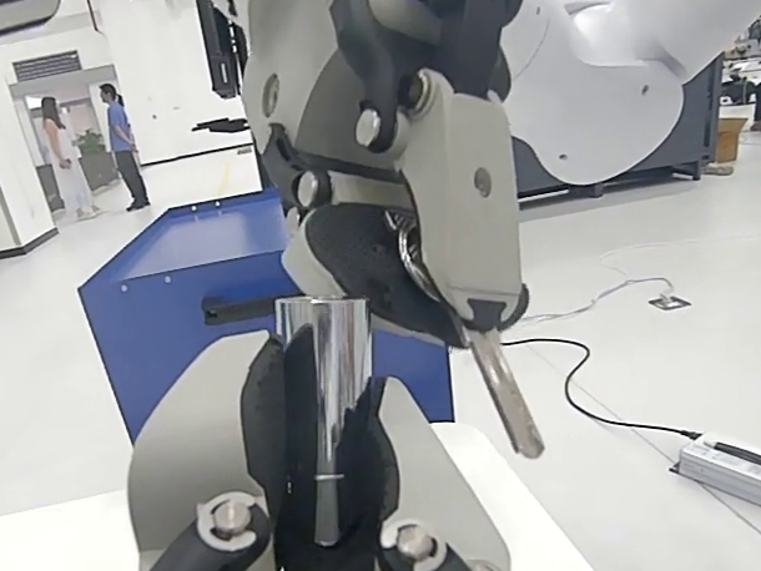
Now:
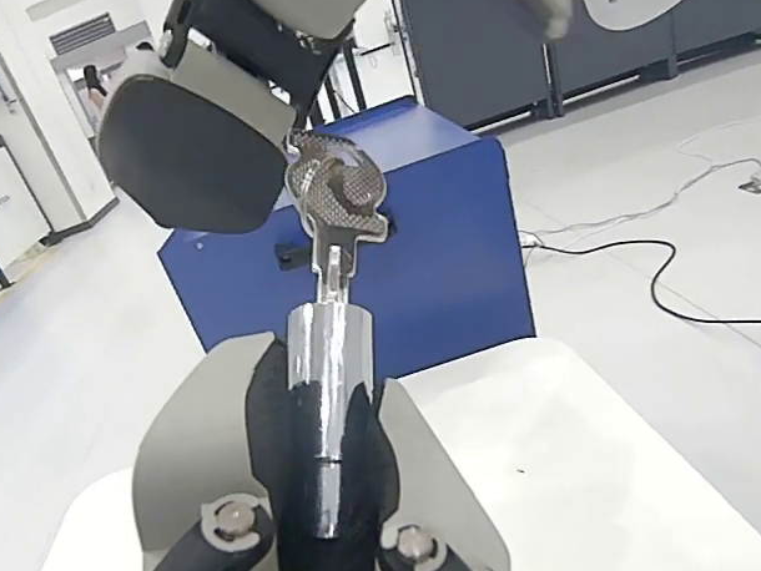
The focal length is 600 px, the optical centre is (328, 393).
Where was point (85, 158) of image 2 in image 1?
[29, 185]
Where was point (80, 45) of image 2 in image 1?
[43, 76]
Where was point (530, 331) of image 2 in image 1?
[449, 415]
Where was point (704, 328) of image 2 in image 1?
[610, 429]
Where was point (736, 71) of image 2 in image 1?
[654, 199]
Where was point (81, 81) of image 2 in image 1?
[38, 110]
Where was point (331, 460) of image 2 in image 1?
moved
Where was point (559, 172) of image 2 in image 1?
hidden
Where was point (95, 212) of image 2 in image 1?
[31, 239]
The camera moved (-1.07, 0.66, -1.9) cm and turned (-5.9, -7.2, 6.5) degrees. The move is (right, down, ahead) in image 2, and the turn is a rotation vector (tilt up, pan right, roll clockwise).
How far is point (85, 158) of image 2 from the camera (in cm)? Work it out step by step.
Match in image 1: (29, 185)
Lens distortion: small
With the camera's turn undone = (29, 185) rotated by (5.9, 7.2, -6.5) degrees = (85, 158)
Disparity in x = 85 - 85 = 0 px, too small to triangulate
Depth by eye ≈ 632.7 cm
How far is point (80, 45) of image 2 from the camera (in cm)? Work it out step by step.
Match in image 1: (43, 76)
Lens distortion: too large to triangulate
Depth by eye ≈ 651.6 cm
